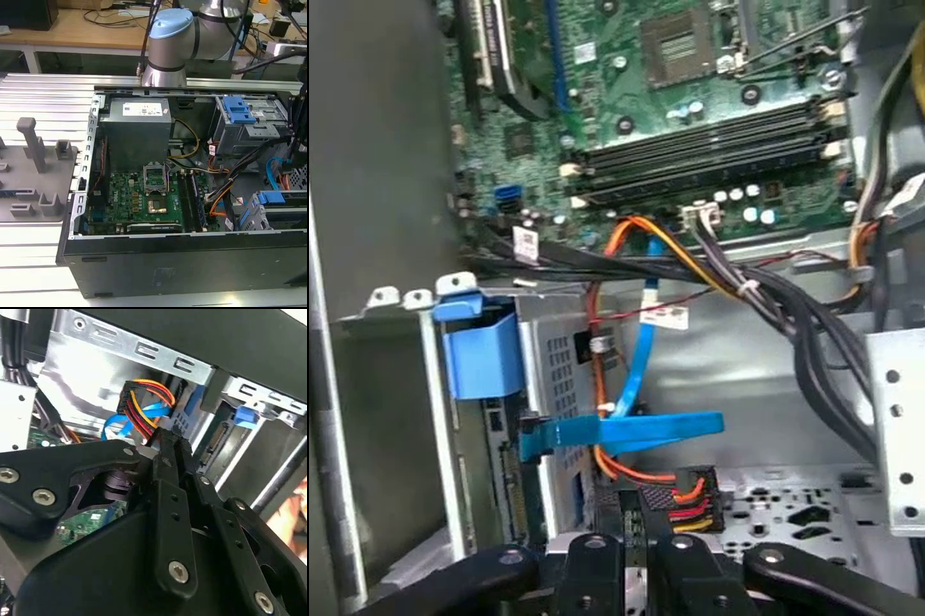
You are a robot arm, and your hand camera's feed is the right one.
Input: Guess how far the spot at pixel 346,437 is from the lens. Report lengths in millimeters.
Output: The spot at pixel 346,437 sits about 200 millimeters away.
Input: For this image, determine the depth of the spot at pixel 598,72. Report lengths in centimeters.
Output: 32 centimeters, roughly.
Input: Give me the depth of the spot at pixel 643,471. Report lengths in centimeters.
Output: 33 centimeters, roughly.
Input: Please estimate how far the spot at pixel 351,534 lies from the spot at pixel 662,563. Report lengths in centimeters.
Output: I'd say 15 centimeters.
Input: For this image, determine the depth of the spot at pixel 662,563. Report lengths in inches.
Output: The camera is 4 inches from the spot at pixel 662,563.
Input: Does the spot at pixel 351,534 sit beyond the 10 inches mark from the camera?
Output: No
